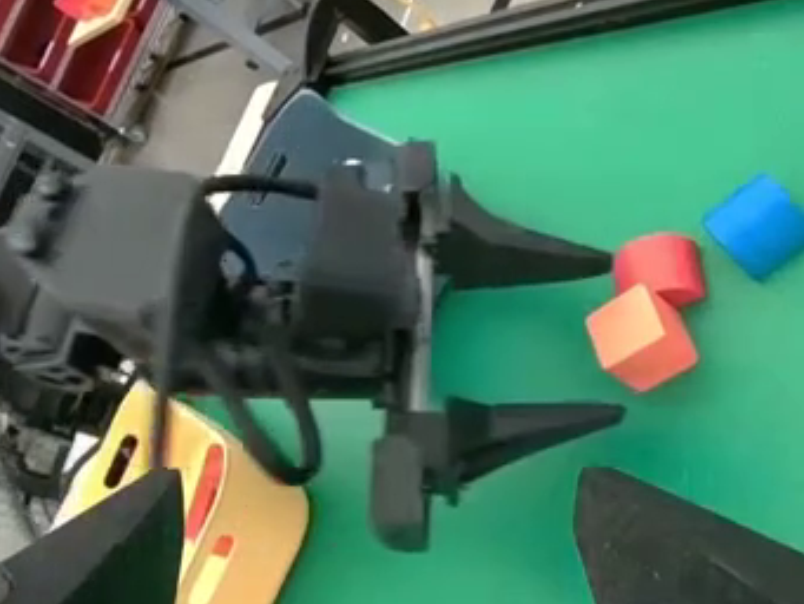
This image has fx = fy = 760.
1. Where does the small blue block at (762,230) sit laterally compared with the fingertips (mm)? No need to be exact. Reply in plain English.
Something like 175 millimeters to the right.
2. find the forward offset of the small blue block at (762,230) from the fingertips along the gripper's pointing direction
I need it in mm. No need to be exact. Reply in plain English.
Something like 208 millimeters.
